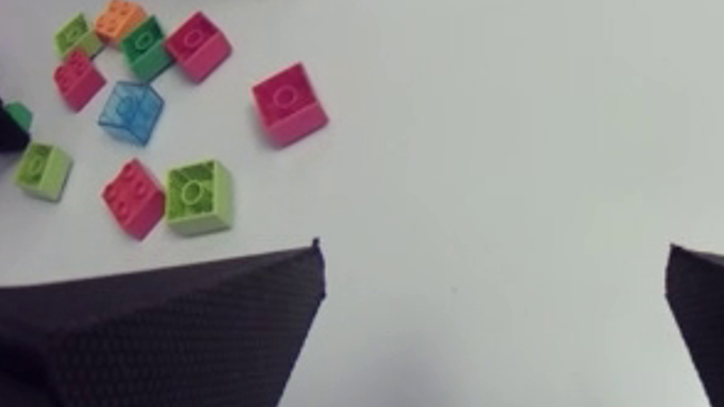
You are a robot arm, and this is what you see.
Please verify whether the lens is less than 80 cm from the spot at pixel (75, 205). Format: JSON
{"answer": true}
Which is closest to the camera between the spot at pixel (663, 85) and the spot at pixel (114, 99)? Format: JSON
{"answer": "spot at pixel (663, 85)"}
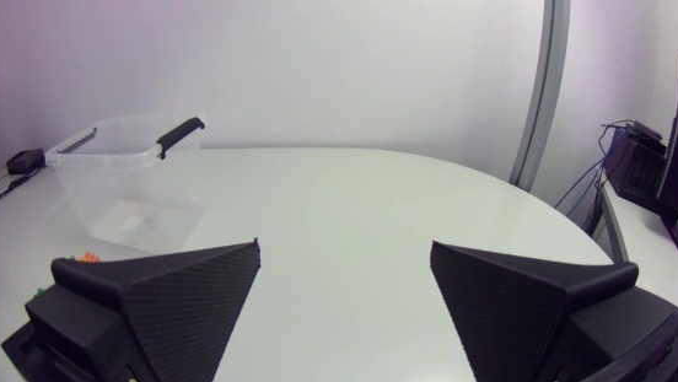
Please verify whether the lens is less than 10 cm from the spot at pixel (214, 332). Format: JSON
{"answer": true}
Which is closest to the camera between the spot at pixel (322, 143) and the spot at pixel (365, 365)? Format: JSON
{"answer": "spot at pixel (365, 365)"}
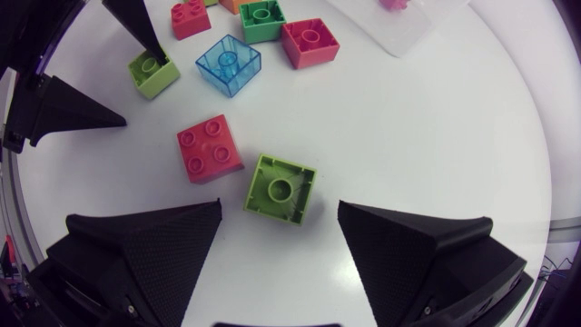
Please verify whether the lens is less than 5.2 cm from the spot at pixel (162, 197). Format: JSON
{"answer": false}
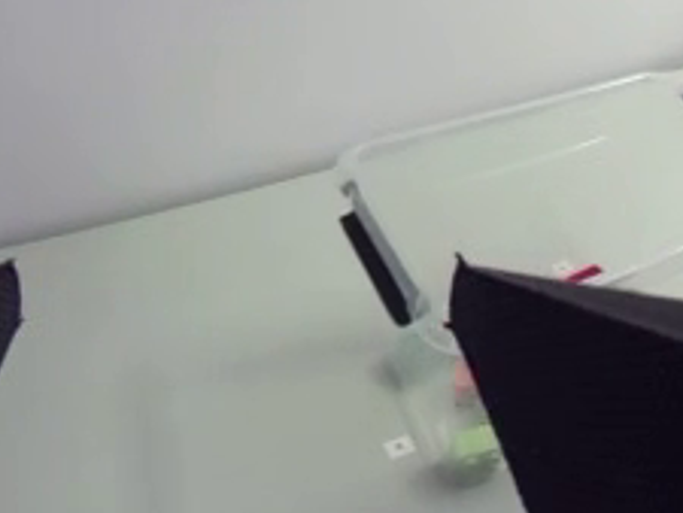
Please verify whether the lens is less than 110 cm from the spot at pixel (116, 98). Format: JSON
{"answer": true}
